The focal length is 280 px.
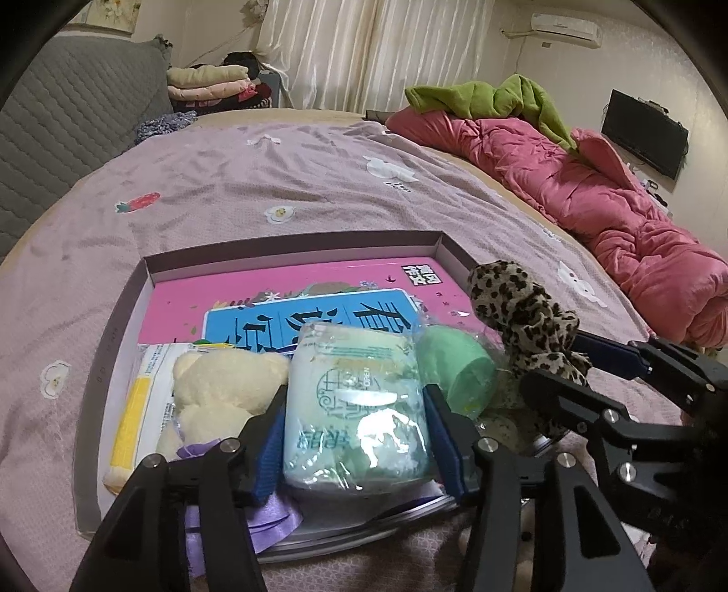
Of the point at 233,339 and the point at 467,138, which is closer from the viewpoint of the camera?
the point at 233,339

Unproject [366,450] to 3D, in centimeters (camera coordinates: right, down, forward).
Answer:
(0.2, 4.6, 8.9)

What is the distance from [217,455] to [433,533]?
11.1 centimetres

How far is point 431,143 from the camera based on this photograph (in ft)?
2.666

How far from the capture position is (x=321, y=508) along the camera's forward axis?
98mm

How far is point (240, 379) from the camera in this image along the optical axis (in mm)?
114

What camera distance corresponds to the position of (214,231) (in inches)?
10.70

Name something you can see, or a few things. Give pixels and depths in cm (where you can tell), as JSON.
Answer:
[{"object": "green garment", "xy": [492, 96], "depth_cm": 68.4}, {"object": "pink quilt", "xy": [592, 201]}, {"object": "cream plush bear", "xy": [219, 387], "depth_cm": 10.8}, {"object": "green wrapped roll", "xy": [460, 369], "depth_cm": 12.3}, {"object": "shallow grey-purple box", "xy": [291, 246], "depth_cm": 24.3}, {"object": "green tissue pack", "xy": [355, 401], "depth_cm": 10.3}]

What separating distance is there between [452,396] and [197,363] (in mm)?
122

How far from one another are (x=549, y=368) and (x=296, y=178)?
407 millimetres

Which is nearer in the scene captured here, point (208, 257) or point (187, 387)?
point (187, 387)

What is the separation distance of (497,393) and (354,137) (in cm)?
74.8

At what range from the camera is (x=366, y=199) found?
347 mm

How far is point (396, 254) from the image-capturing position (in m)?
0.281

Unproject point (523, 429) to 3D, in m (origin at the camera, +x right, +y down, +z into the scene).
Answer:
(0.091, 0.063, 0.130)

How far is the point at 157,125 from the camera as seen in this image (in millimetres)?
714

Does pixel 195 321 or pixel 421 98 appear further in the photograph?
pixel 421 98

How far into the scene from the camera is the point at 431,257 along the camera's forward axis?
292 mm
